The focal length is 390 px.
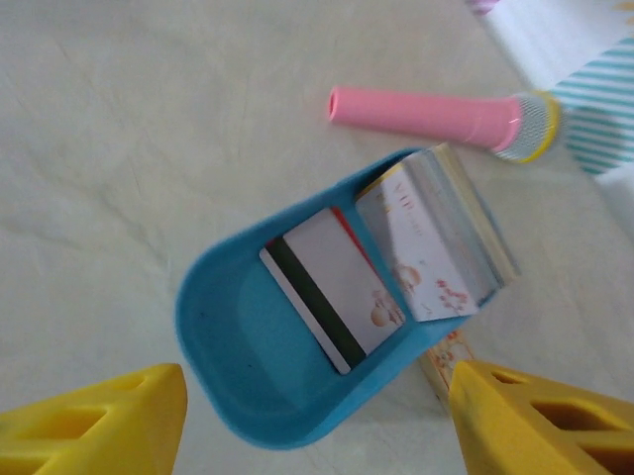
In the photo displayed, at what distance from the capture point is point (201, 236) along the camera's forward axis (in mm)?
225

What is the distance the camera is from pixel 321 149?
264 mm

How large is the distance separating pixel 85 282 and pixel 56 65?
0.128m

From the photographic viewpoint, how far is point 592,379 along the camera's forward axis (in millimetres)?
292

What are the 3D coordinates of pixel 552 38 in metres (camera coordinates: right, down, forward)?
(0.200, -0.167, 0.321)

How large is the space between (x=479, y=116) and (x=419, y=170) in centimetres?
9.7

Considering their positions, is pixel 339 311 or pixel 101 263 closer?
pixel 101 263

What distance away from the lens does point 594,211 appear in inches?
13.31

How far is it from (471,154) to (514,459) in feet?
0.910

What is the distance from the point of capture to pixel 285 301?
0.229 m

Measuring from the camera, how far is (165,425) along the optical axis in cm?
8.3

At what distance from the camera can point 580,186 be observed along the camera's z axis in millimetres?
339

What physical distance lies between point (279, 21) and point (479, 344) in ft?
0.886

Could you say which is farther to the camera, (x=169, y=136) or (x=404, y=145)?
(x=404, y=145)

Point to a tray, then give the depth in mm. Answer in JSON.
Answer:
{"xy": [223, 336], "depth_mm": 213}

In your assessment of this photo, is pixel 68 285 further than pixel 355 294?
No

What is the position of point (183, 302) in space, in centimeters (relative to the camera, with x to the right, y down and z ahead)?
(-6.5, 3.2, 19.7)

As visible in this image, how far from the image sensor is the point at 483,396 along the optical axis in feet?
0.253
